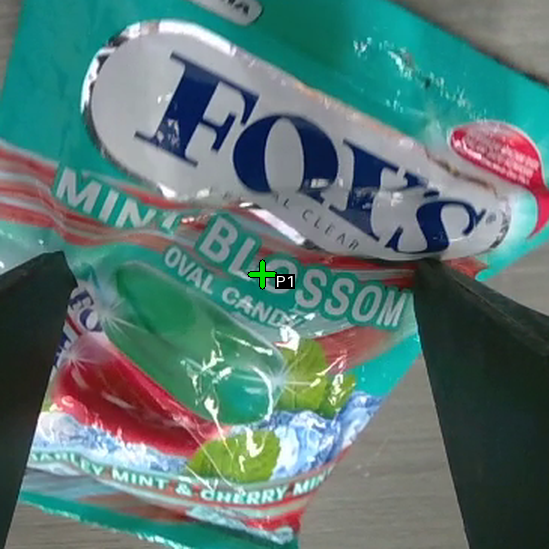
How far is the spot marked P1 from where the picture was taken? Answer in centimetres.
13.2

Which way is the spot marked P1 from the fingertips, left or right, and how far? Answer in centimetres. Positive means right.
0.6

